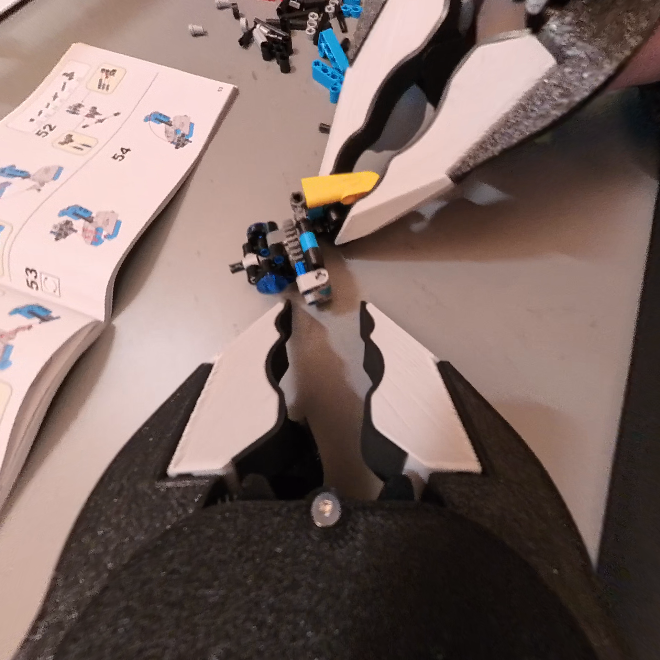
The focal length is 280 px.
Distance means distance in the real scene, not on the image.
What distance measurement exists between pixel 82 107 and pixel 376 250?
222 millimetres

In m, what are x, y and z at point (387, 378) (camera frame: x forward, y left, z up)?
(0.087, -0.018, -0.015)

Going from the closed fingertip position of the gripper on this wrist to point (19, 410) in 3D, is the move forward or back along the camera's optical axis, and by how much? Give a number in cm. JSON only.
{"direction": "back", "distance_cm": 2.7}

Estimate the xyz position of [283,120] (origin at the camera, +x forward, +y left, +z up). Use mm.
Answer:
(191, 32, 145)

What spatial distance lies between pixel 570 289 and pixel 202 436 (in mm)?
205

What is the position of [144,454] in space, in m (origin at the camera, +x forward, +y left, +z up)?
(0.065, 0.043, -0.029)

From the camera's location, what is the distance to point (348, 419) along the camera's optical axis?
14.4cm

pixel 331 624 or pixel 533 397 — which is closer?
pixel 331 624

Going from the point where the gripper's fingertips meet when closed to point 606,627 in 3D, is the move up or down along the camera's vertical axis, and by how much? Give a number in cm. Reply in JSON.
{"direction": "down", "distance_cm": 5.9}

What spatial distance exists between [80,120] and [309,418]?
0.803ft

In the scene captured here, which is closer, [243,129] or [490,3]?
[490,3]

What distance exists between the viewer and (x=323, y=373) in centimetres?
15.0

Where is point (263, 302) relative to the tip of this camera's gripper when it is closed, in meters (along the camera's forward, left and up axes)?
(0.006, 0.038, 0.001)

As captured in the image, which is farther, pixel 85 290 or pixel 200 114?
pixel 200 114

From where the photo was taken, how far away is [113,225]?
15.5cm

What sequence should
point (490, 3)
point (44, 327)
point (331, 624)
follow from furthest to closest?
1. point (44, 327)
2. point (490, 3)
3. point (331, 624)

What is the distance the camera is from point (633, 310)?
0.531 feet

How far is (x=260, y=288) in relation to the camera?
14.3 centimetres

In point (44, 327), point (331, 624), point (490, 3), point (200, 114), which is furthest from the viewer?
point (200, 114)

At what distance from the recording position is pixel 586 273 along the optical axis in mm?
167

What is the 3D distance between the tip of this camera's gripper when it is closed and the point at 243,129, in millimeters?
141

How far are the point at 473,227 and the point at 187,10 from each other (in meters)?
0.28

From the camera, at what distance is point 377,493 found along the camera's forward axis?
0.14 metres

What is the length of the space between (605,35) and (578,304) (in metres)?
0.13

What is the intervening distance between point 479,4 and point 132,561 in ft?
0.65

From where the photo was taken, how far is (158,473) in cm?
6.1

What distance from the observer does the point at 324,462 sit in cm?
13.9
